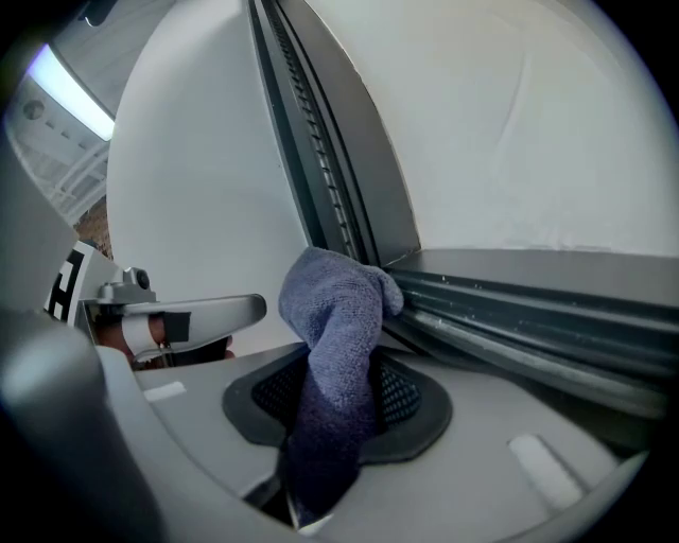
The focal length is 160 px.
Which has the larger distance to the camera, point 338,225 or the blue-grey cloth at 334,319?
Answer:
Point 338,225 is deeper.
Please verify whether the lens is less than 5 cm from point 328,165.
Answer:
no
Guess how far point 209,286 is from the lens. (in cm) A rough figure will do.
Answer:
18 cm, roughly.
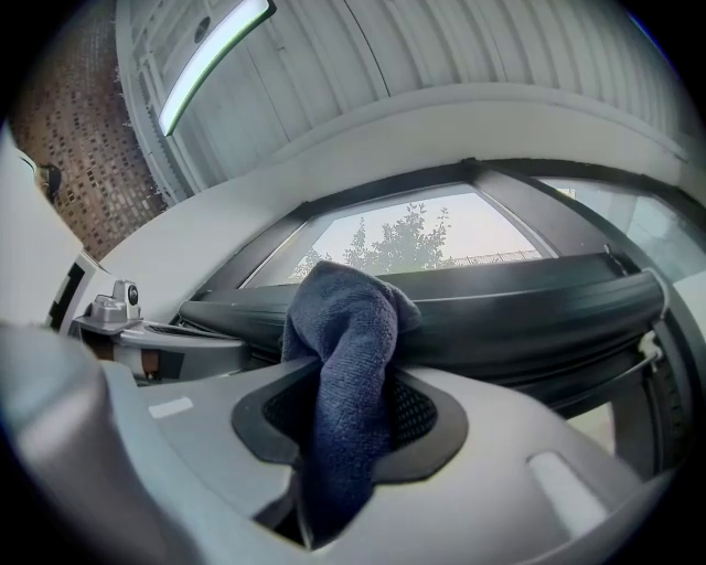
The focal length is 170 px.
Which has the larger distance to the camera, point 496,198 or the dark blue cloth at 348,320?
Answer:
Point 496,198 is deeper.
Please verify whether the lens is less than 200 cm from point 318,139.
Answer:
yes
Guess how far point 334,375 is from the lens. (in cm) A rough figure will do.
Answer:
8 cm, roughly.
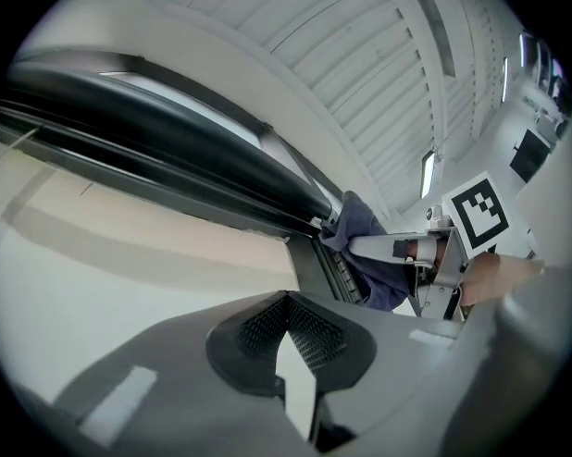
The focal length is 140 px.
Which has the larger distance to the camera, the cloth at 356,217 or point 396,157?
Answer:
Point 396,157 is deeper.
Please verify whether the lens is less than 7 cm from point 236,143.
Answer:
no
Guess how far point 314,225 is from the lens. (in cm) A rough figure will do.
Answer:
22 cm, roughly.
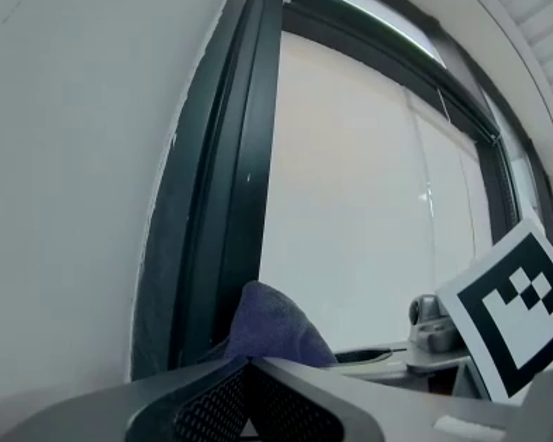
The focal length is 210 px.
Which has the larger distance to the camera, point 201,199 or point 148,252?
Answer:
Point 201,199 is deeper.
Please verify whether the lens is less than 40 cm from point 228,227.
Answer:
yes
Guess how far point 218,401 is from the lens. (in cm) A rough figure will do.
Answer:
7 cm, roughly.
